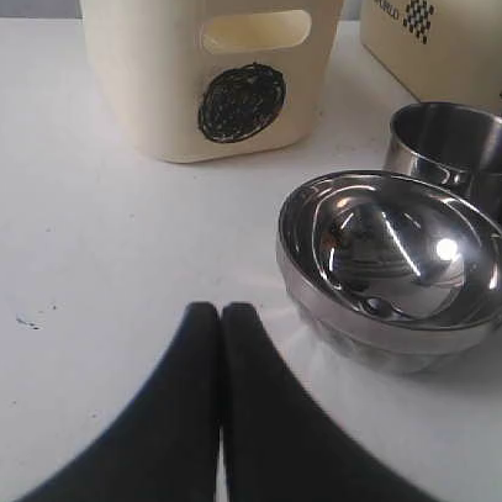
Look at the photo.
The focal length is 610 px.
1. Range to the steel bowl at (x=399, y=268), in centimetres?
31.1 centimetres
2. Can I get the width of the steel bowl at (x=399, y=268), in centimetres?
11.3 centimetres
